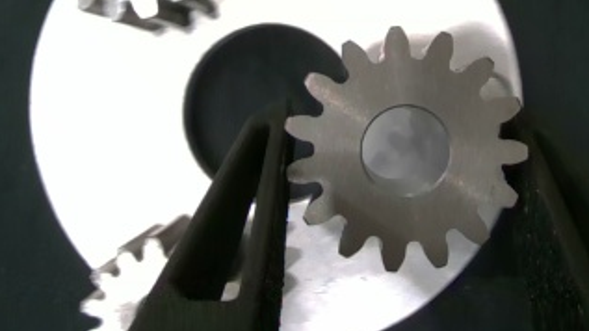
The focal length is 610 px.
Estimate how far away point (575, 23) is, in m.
0.171
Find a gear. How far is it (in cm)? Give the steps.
Location: (402, 212)
Edge pixels: (402, 30), (410, 240)
Apparent size = √((410 - 402)² + (240 - 30)²) = 210 px
True size ≈ 3.7 cm
Distance from the camera = focal length × true size / apparent size = 610 × 3.7 / 210 = 10.7 cm
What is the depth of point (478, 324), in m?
0.180
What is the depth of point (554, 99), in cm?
17.3
